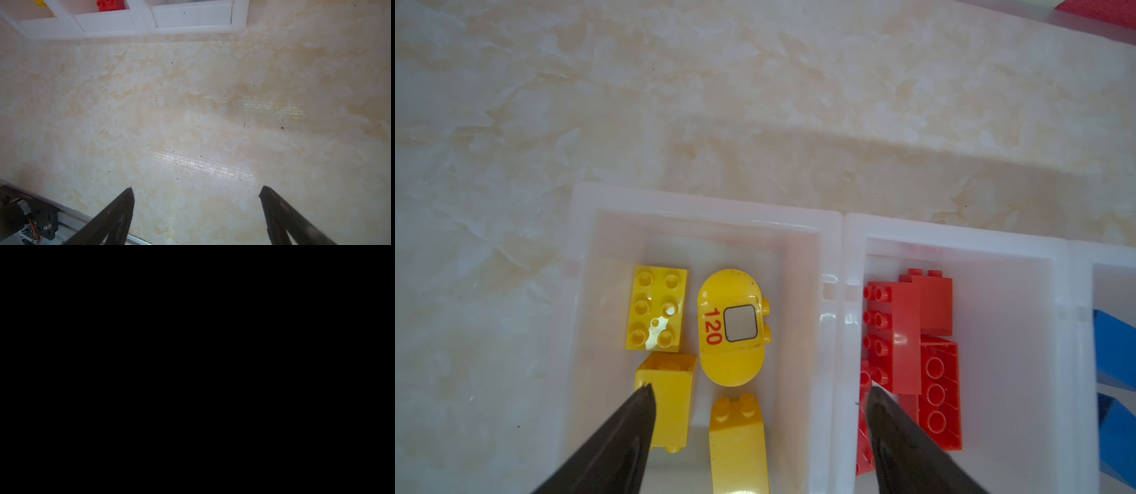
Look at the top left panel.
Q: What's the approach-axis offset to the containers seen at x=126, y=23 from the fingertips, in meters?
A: 0.147 m
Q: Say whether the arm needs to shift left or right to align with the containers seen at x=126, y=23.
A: Left
